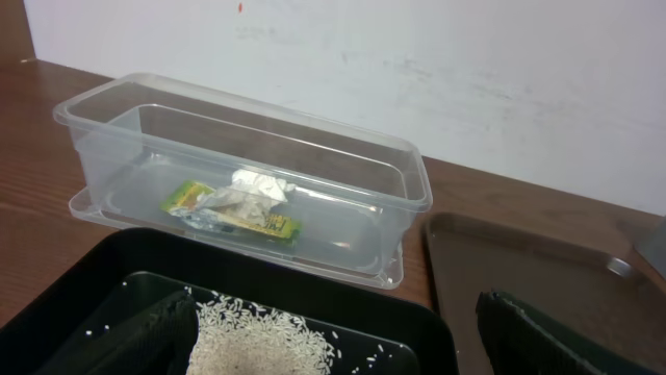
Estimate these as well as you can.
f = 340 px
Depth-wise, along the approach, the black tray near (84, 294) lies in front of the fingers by 11cm.
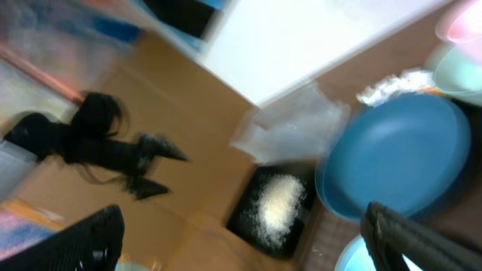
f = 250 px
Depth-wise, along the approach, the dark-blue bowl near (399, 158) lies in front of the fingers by 23cm.
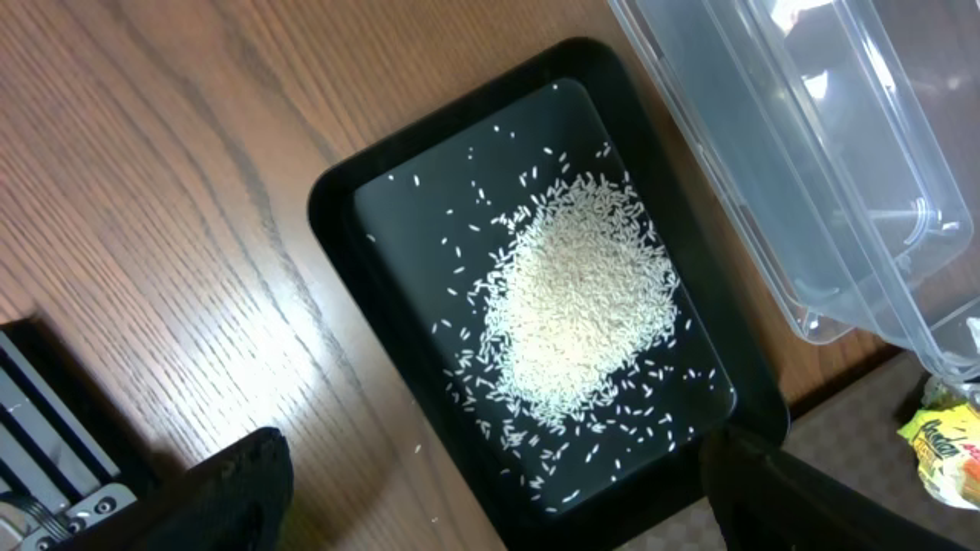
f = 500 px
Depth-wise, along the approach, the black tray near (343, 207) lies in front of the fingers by 21cm.
